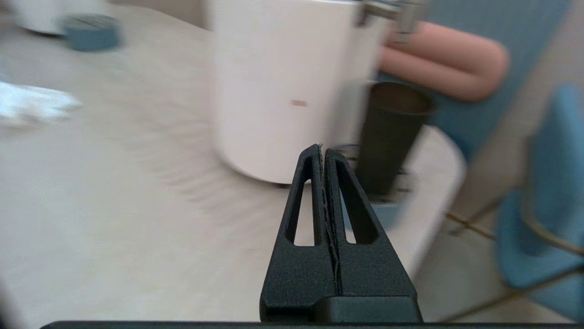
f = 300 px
The depth at the cup at [393, 132] is 30 cm.
Pixel [109, 198] lies at a distance from the cup at [393, 132] of about 35 cm.
The range from the camera to pixel [129, 116] is 52 cm.
The straight-line distance between pixel [540, 26] and pixel [540, 222] is 55 cm.
In this photo, of pixel [540, 26] and pixel [67, 23], the more distant one is pixel [540, 26].
The image puts pixel [209, 203] at a depth of 39 cm.
The depth at pixel [109, 198] is 38 cm.
